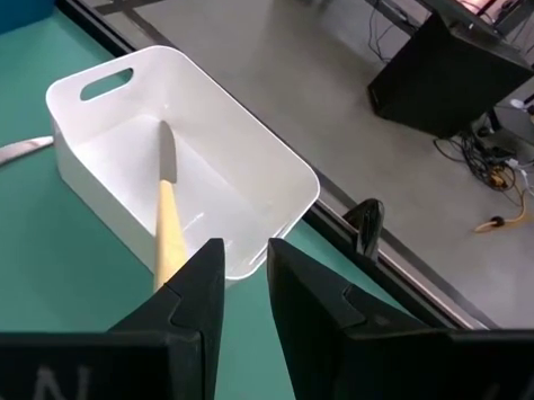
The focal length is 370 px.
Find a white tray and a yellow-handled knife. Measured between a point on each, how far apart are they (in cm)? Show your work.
White tray: pixel (248, 141), depth ≈ 33.2 cm
Yellow-handled knife: pixel (165, 203), depth ≈ 27.0 cm
Difference in the image plane ≈ 8.6 cm
Depth difference = 33.2 − 27.0 = 6.2 cm
Distance = √(difference in the image plane² + depth difference²) = √(8.6² + 6.2²) = 10.6 cm
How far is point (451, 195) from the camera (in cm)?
202.4
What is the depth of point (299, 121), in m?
1.89
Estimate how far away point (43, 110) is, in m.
0.34
